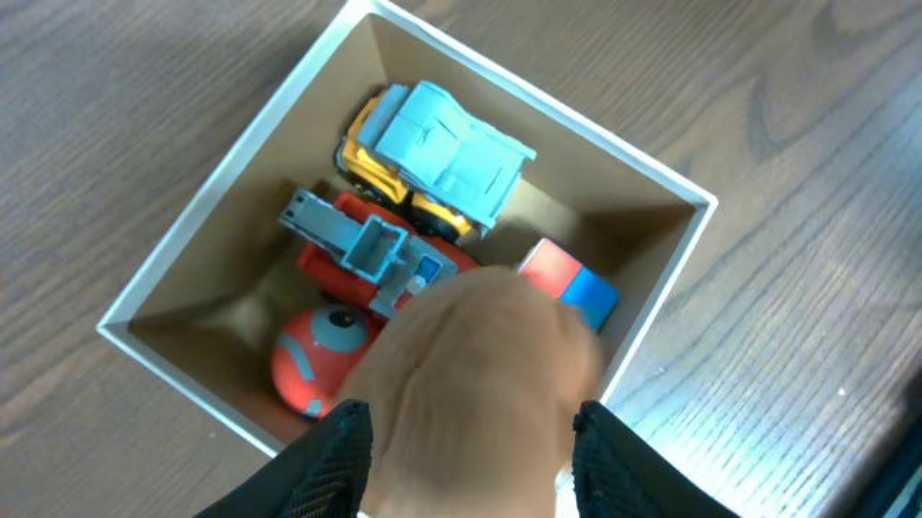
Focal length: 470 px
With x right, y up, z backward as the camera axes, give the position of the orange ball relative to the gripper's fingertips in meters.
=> [-0.064, -0.002, -0.126]
